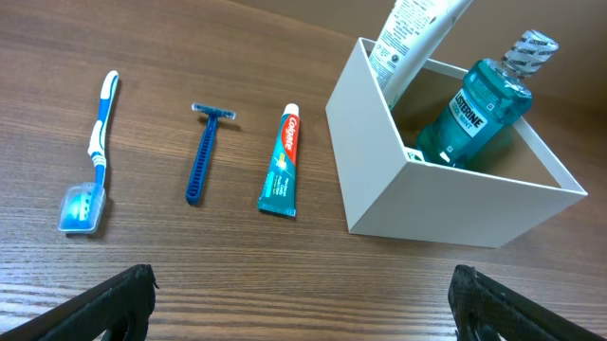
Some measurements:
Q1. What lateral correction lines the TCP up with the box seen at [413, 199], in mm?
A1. Approximately 89 mm to the right.

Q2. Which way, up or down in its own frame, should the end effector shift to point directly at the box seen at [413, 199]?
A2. Shift down.

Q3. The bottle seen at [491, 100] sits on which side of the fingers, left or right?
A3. Going by the photo, right.

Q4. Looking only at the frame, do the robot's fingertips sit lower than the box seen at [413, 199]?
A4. Yes.

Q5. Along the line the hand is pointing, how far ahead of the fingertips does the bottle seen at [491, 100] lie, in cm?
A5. The bottle seen at [491, 100]: 23.6 cm.

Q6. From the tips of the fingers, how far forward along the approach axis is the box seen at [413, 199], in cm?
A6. Around 14.3 cm forward.

